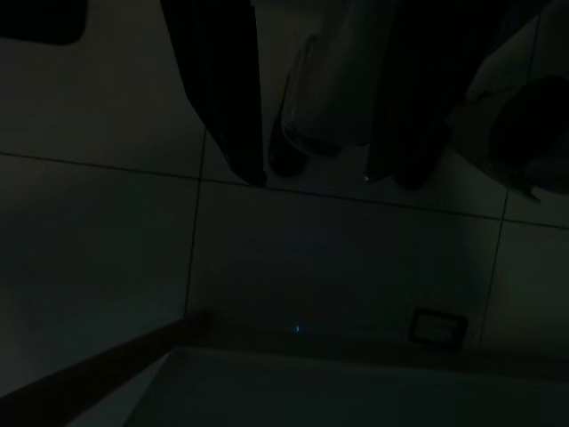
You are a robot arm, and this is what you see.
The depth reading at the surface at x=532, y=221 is 66 centimeters.
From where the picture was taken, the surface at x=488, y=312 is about 67 centimeters away.
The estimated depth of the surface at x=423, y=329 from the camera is 67 centimeters.
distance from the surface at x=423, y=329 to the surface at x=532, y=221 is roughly 29 centimeters
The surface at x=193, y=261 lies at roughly 65 centimeters from the camera.
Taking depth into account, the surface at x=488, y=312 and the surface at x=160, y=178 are 67 centimeters apart.
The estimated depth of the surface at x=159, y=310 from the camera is 66 centimeters.
